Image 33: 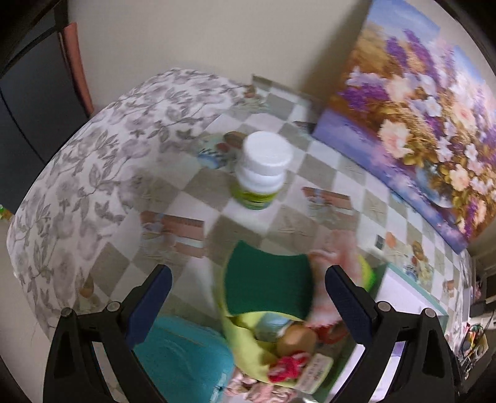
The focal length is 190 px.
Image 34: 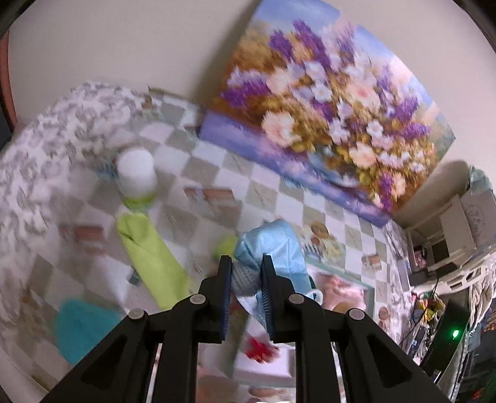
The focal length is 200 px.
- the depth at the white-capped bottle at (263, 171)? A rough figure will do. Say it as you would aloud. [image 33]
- eighteen centimetres
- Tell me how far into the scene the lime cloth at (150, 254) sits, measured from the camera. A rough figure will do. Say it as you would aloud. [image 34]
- twenty-seven centimetres
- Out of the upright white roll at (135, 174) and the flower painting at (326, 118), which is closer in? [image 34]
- the upright white roll
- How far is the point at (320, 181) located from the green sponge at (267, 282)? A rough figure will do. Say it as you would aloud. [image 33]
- twenty-one centimetres
